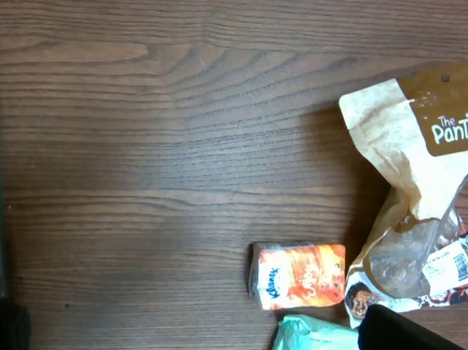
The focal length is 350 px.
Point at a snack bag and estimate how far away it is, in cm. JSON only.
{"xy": [426, 119], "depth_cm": 24.7}
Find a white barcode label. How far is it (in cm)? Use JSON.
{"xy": [448, 271], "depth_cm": 30.3}
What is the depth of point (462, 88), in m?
0.26
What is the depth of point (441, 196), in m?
0.25
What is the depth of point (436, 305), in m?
0.32
